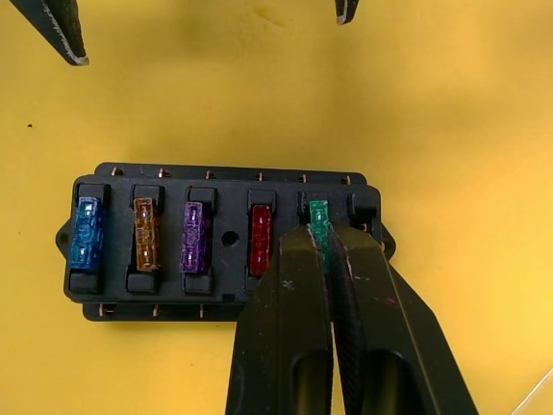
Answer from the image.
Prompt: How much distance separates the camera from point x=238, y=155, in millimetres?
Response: about 142 millimetres

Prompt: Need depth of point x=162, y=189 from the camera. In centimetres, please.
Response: about 11.3 centimetres

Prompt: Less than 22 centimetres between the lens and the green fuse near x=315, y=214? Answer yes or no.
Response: yes

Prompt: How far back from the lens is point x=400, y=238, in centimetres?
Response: about 14.0 centimetres

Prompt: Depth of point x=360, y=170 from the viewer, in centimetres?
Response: about 14.3 centimetres

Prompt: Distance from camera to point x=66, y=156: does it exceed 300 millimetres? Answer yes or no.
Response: no

